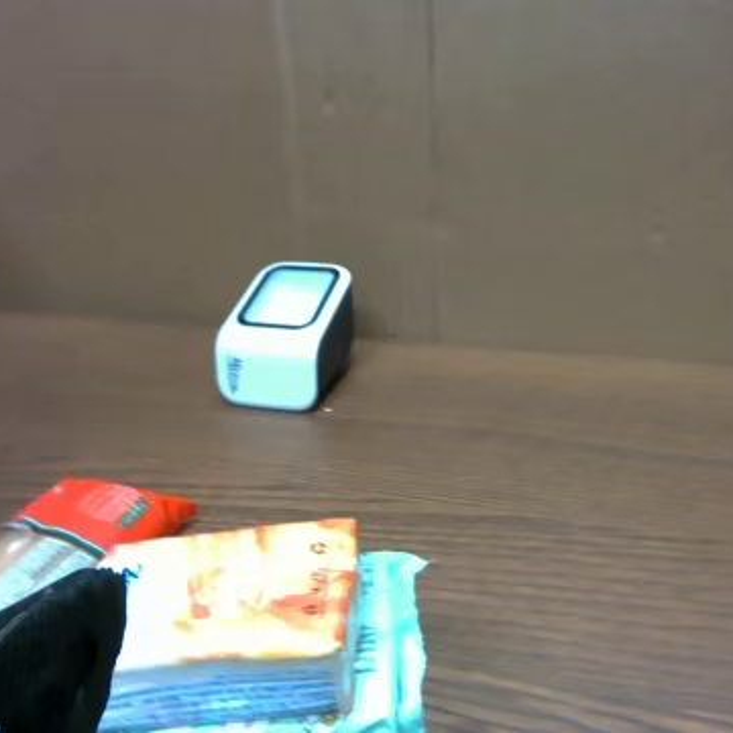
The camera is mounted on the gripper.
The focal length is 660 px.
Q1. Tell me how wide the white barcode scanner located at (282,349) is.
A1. About 11.4cm.

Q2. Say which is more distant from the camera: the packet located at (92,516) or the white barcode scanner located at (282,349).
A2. The white barcode scanner.

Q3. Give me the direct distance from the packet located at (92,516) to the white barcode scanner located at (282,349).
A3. About 19.4cm.

